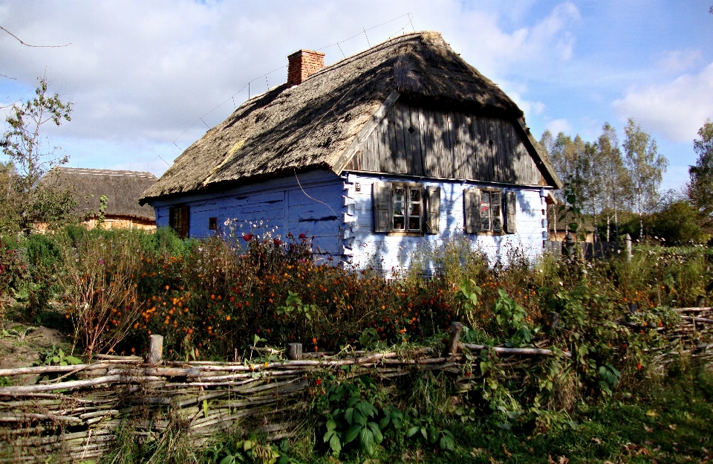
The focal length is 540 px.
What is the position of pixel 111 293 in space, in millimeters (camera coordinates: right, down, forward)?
(-2316, 580, 5141)

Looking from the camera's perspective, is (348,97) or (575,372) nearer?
(575,372)

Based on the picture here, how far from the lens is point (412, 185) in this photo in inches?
420

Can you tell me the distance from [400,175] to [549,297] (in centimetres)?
495

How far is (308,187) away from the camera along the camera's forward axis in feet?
34.6

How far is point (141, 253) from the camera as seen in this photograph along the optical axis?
6852mm

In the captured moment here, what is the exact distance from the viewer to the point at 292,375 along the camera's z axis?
14.4 feet

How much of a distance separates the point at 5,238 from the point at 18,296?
64.2 inches

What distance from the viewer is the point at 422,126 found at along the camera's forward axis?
11.0 m

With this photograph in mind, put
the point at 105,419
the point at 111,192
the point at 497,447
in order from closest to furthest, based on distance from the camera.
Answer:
1. the point at 105,419
2. the point at 497,447
3. the point at 111,192

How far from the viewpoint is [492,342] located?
17.4 ft

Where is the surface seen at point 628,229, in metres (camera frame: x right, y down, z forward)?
(15.99, -0.15, 31.91)

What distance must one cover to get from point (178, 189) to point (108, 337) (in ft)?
31.8

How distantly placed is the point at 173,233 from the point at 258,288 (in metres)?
7.58

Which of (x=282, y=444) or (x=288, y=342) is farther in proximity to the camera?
(x=288, y=342)

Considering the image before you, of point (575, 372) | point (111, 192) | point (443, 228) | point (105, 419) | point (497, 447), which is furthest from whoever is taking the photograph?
point (111, 192)

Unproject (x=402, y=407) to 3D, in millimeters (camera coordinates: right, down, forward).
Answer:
(401, 1517, 4691)

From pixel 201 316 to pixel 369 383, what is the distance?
1855mm

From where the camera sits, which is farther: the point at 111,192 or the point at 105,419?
the point at 111,192

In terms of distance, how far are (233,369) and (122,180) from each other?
29180 millimetres

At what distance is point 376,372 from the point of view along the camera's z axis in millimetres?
4668

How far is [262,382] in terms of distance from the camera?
4297 mm

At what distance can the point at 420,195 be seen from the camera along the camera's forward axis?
10.8m
